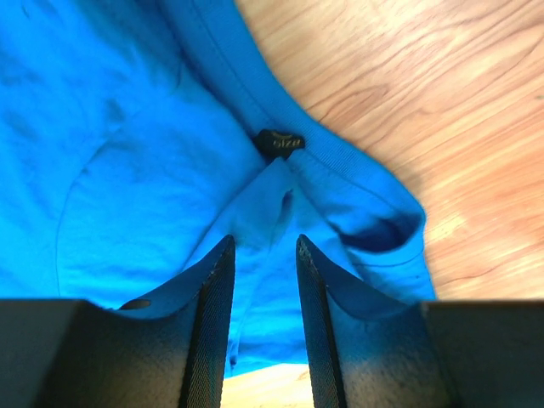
Q: Panning which way, right or left, would carry the blue cloth at [134, 102] out of view before it ever reaches the centre?
A: right
Q: Of the left or right border of the picture, which does the blue cloth at [134, 102] sit away from?
A: right
